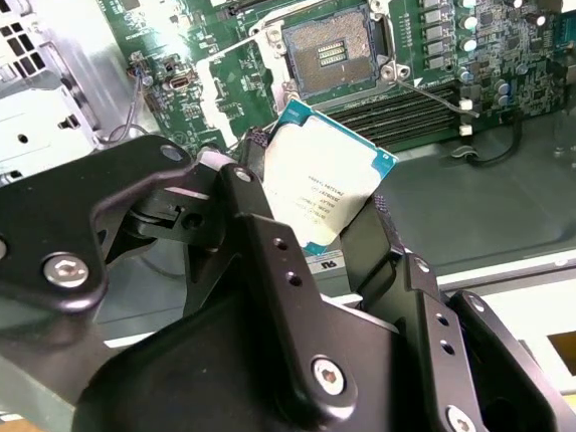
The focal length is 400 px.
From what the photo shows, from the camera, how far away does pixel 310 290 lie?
3.23 inches

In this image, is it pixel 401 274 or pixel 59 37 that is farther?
pixel 59 37

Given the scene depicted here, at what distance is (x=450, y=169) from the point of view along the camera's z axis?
295 millimetres

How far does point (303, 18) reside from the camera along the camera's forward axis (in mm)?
264

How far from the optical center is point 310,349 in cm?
6.8

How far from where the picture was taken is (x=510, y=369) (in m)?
0.098

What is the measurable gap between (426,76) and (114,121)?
24.6 cm

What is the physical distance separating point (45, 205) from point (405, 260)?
3.89 inches

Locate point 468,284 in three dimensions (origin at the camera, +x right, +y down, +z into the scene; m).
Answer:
(0.083, 0.031, 0.184)

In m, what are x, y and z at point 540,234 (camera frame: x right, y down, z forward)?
(0.139, 0.010, 0.221)

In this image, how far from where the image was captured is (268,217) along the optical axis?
103 millimetres

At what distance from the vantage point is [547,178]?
255 mm

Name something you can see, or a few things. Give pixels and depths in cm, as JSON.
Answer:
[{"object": "cpu", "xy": [329, 176], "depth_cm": 14.6}]

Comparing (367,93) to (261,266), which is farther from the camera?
(367,93)

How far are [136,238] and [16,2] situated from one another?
10.69 inches

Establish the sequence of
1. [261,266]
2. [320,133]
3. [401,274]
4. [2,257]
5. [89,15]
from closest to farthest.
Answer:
[2,257]
[261,266]
[401,274]
[320,133]
[89,15]

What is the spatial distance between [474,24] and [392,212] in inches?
5.31

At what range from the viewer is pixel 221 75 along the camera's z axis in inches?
11.34
